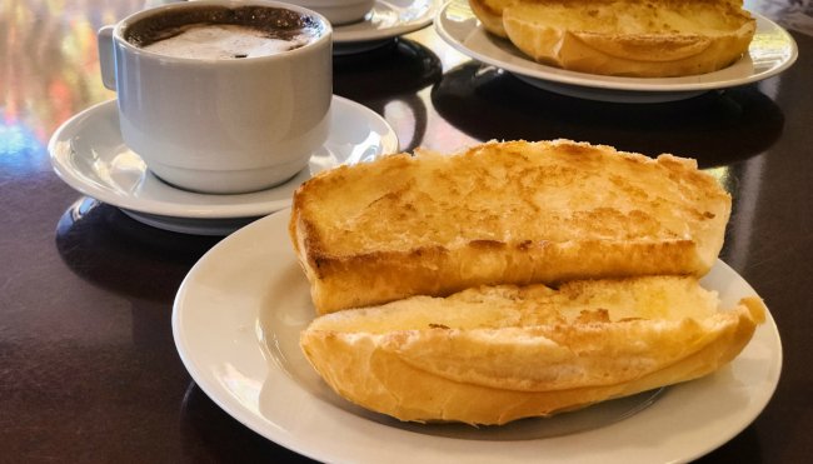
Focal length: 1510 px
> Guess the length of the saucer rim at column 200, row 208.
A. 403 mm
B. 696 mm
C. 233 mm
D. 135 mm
D
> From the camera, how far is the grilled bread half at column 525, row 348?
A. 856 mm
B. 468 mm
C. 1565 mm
B
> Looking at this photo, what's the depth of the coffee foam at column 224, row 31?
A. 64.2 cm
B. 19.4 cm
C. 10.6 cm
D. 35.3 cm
A
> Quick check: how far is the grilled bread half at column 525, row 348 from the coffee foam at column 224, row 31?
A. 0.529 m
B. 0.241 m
B
